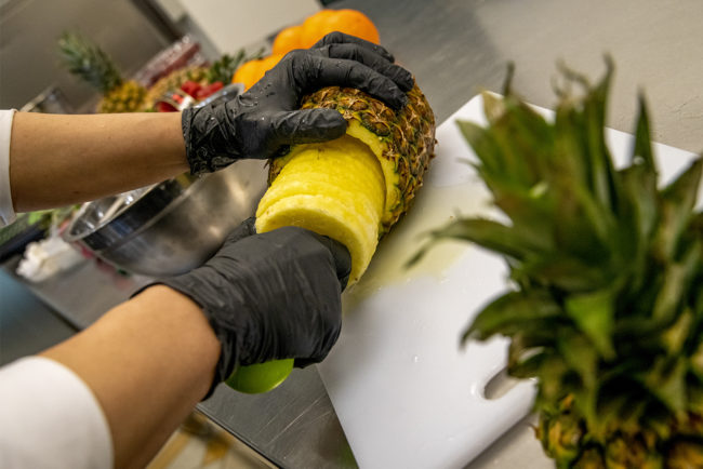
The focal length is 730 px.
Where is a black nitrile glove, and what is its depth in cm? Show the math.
Position in the image: (283, 97)
Edges: (186, 151), (392, 56)
Size in the image = √((392 − 186)² + (151 − 56)²) = 227 px
True size ≈ 19.1 cm
Distance = focal length × true size ÷ size in the image = 730 × 19.1 ÷ 227 = 61.4 cm
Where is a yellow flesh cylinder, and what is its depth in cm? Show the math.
Position in the image: (330, 197)
Edges: (279, 174), (380, 220)
Size in the image = √((380 − 279)² + (220 − 174)²) = 111 px
True size ≈ 8.6 cm
Distance = focal length × true size ÷ size in the image = 730 × 8.6 ÷ 111 = 56.6 cm
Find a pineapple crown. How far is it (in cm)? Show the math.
Position in the image: (591, 262)
Edges: (509, 74), (659, 433)
Size in the image = √((659 − 509)² + (433 − 74)²) = 389 px
True size ≈ 18.4 cm
Distance = focal length × true size ÷ size in the image = 730 × 18.4 ÷ 389 = 34.5 cm
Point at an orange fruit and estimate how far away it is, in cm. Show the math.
Position in the image: (339, 25)
Edges: (303, 26), (374, 25)
Size in the image = √((374 − 303)² + (26 − 25)²) = 71 px
True size ≈ 7.7 cm
Distance = focal length × true size ÷ size in the image = 730 × 7.7 ÷ 71 = 79.2 cm
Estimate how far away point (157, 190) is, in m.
0.66
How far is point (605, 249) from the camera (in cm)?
34.2
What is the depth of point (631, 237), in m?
0.34
